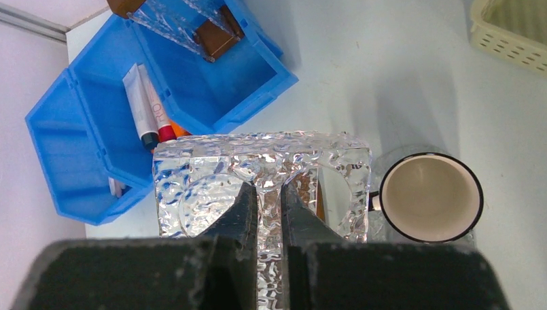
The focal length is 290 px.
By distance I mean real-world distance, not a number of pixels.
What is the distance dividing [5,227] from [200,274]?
73.6 cm

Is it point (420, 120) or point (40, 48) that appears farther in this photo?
point (40, 48)

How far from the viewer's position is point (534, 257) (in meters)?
0.321

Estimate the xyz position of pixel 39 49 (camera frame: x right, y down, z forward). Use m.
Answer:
(-0.535, -0.240, 0.658)

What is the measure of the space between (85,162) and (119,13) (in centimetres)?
37.2

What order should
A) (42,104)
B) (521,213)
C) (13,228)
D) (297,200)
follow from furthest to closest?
1. (13,228)
2. (42,104)
3. (521,213)
4. (297,200)

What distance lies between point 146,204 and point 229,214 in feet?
1.724

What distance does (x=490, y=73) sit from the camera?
1.109 ft

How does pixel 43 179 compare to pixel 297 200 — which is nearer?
pixel 297 200

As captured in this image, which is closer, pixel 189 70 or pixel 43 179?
pixel 189 70

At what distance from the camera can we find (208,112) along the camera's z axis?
45.1cm

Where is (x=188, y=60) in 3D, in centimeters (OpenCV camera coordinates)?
(-14.5, -16.2, 49.6)

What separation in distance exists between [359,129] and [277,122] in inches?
4.88

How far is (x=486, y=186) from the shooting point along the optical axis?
0.340 m

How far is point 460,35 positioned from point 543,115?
4.99 inches

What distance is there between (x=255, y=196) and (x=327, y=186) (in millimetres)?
305

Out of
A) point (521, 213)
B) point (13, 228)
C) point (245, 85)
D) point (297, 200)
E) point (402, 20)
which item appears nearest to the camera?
point (297, 200)

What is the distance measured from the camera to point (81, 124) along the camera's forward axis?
613 mm

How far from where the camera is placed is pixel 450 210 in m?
0.296

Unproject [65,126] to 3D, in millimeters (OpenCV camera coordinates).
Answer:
(-425, -59, 588)

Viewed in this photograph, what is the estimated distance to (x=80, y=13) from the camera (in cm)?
64.2

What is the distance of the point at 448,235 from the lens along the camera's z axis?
0.272 meters

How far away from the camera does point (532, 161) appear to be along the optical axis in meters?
0.322
